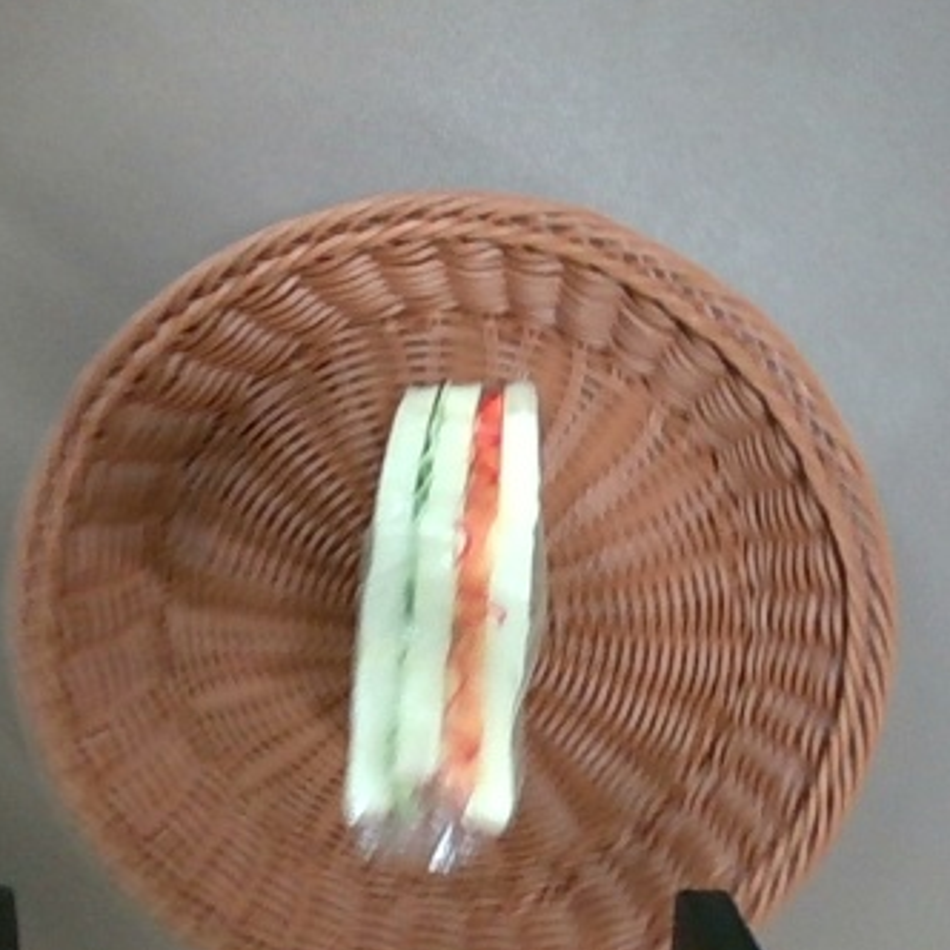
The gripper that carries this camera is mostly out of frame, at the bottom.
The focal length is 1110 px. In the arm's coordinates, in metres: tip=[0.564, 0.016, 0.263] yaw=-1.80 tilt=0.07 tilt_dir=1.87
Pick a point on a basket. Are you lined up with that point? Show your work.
Basket: pixel (705, 699)
Where the gripper would land: (427, 617)
Error right in the picture ~ 0.097 m
Error up in the picture ~ -0.053 m
Picture right, in the arm's axes = (cos(yaw), sin(yaw)) = (cos(-1.80), sin(-1.80)) = (-0.227, -0.974)
Picture up, in the arm's axes = (-sin(yaw), cos(yaw)) = (0.974, -0.227)
Move = error right * picture right + error up * picture up = 0.097 * (-0.227, -0.974) + (-0.053) * (0.974, -0.227) = (-0.074, -0.082) m
Goal = tip + move = (0.564, 0.016) + (-0.074, -0.082) = (0.490, -0.066) m
Distance to move = sqrt((-0.074)**2 + (-0.082)**2) = 0.110 m
Lined up (within 0.02 m)? 0.110 >= 0.02, so no
